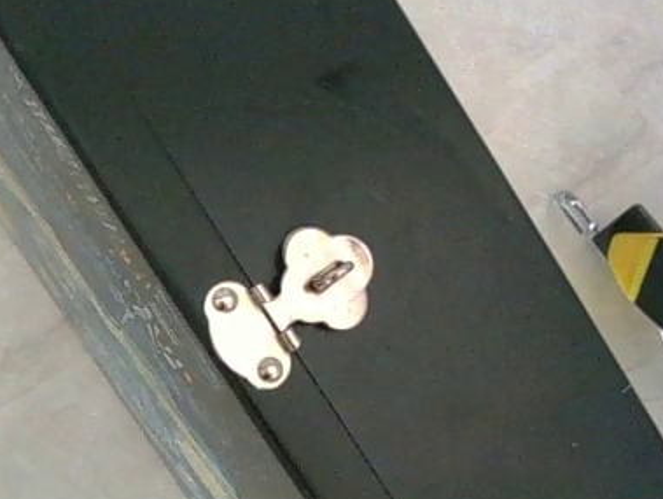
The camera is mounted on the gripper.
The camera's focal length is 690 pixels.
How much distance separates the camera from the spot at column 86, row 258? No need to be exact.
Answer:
The distance from the camera to the spot at column 86, row 258 is 18 cm.
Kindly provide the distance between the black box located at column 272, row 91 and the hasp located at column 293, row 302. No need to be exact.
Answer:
Straight-line distance, the black box located at column 272, row 91 to the hasp located at column 293, row 302: 4 cm.
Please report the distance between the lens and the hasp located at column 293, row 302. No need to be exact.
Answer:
Measured from the camera, the hasp located at column 293, row 302 is 14 cm away.
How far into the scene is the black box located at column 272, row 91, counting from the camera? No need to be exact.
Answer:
The black box located at column 272, row 91 has a depth from the camera of 15 cm.
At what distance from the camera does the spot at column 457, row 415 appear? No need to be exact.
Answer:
The spot at column 457, row 415 is at a depth of 15 cm.
